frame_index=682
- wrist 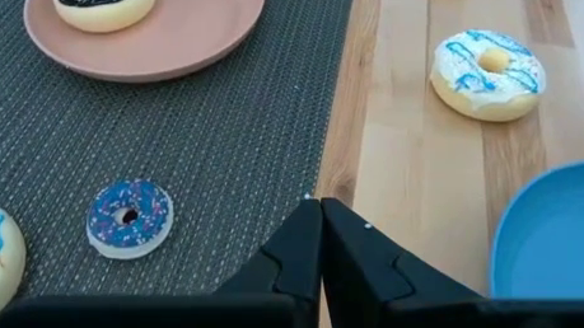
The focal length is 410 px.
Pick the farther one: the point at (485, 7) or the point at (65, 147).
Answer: the point at (485, 7)
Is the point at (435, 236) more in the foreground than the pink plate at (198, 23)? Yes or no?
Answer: yes
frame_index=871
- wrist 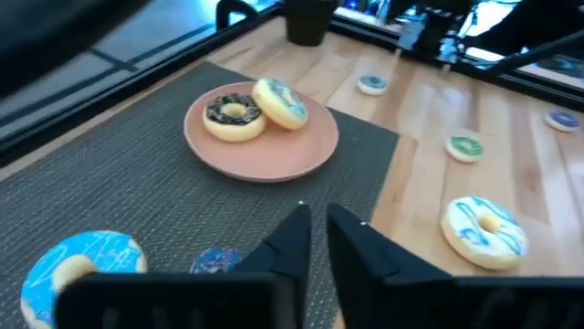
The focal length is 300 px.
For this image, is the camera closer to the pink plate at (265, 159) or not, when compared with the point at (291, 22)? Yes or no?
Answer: yes
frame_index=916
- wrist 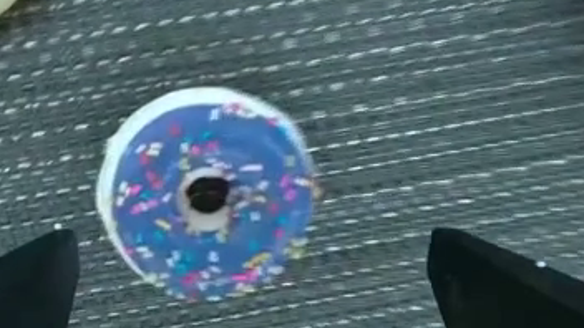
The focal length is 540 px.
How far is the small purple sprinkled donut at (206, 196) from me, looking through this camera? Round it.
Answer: about 12 cm
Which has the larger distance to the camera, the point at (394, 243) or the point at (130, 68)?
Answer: the point at (394, 243)
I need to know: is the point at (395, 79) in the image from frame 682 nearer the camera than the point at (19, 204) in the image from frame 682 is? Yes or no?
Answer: no
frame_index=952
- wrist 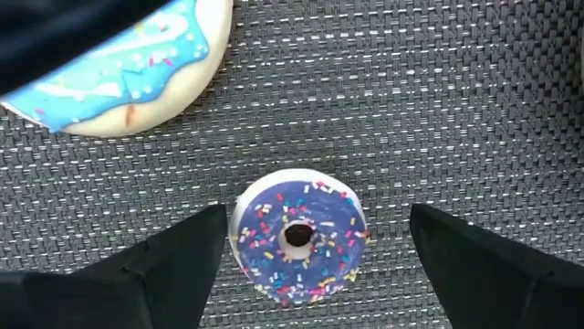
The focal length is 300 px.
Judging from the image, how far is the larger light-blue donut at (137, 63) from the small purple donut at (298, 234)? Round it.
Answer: about 7 cm
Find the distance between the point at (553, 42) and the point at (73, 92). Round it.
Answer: about 15 cm
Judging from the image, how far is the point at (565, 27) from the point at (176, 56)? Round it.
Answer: about 13 cm
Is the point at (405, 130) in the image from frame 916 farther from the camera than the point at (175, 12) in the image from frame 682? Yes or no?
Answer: no
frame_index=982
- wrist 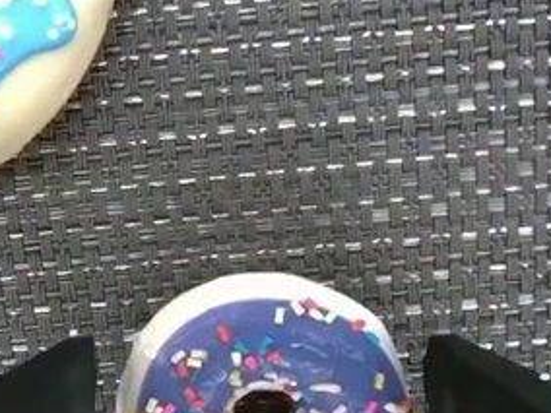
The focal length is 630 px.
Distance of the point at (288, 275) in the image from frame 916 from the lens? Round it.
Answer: about 15 cm
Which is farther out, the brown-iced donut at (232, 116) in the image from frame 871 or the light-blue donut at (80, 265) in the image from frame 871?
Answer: the brown-iced donut
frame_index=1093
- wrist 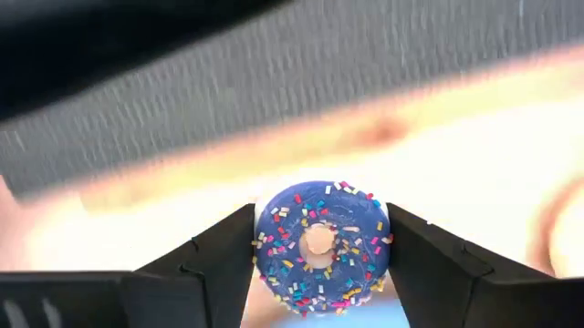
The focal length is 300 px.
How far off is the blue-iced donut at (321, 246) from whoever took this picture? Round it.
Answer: about 9 cm
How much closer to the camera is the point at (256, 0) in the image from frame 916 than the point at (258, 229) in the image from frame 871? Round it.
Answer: 18 cm
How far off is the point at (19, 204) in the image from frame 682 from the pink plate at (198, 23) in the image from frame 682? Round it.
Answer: about 19 cm
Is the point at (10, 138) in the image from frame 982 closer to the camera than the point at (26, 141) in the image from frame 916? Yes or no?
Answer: yes
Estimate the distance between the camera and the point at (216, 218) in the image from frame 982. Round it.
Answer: about 11 cm
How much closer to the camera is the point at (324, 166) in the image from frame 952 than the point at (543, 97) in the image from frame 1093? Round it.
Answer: 5 cm
